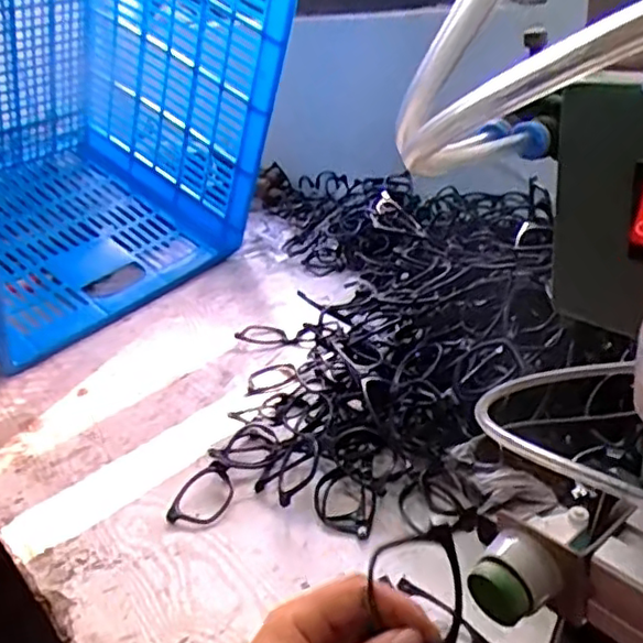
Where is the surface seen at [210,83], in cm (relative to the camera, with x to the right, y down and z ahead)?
(-15.1, -32.6, 93.7)

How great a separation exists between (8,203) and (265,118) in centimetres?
42.8

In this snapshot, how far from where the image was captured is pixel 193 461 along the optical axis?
71.2cm

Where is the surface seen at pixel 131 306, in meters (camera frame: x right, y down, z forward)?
(-0.285, -0.022, 1.028)

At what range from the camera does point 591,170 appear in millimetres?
226

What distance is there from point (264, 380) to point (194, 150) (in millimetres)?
419

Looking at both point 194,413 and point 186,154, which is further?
point 186,154

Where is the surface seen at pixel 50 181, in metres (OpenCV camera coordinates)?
(-0.430, -0.222, 1.086)

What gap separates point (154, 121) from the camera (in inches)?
41.62

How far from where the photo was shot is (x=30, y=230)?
1.098 metres

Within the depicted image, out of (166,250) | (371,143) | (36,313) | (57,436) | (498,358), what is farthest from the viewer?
(371,143)

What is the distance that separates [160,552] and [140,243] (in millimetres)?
599

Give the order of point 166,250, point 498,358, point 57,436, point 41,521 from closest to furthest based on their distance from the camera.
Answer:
point 498,358
point 41,521
point 57,436
point 166,250

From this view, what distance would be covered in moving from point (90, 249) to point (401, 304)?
22.54 inches

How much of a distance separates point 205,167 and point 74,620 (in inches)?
28.37

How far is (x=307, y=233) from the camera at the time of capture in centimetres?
109.9

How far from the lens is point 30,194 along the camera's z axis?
42.30 inches

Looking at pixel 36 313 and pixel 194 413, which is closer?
pixel 194 413

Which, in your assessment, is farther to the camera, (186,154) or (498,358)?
(186,154)

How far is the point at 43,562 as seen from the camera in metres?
0.608

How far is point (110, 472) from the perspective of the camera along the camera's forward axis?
71.1 cm

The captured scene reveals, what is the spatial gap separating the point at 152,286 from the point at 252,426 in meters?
0.436

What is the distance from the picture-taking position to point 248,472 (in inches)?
26.77
